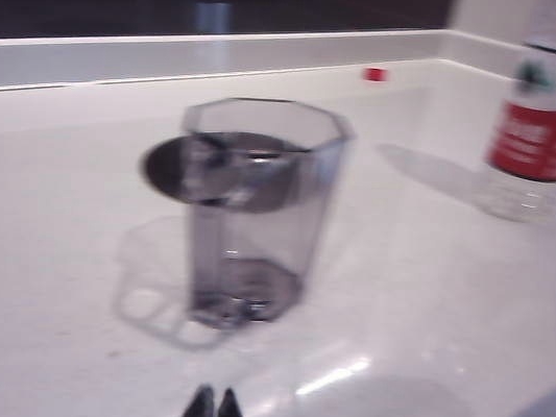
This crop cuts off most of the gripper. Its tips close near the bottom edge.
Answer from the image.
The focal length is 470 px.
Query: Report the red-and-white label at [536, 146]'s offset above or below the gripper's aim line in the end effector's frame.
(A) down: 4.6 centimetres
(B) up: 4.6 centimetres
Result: A
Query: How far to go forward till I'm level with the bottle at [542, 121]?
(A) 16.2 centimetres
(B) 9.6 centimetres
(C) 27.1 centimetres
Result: C
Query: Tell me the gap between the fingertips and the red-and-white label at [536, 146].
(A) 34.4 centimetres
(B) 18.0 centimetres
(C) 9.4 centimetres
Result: A
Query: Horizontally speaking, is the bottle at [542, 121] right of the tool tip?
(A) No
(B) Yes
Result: B
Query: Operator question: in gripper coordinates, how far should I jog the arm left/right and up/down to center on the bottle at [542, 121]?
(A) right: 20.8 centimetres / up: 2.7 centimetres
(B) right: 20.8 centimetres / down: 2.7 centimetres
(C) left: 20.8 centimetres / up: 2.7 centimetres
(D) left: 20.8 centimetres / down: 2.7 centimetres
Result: B
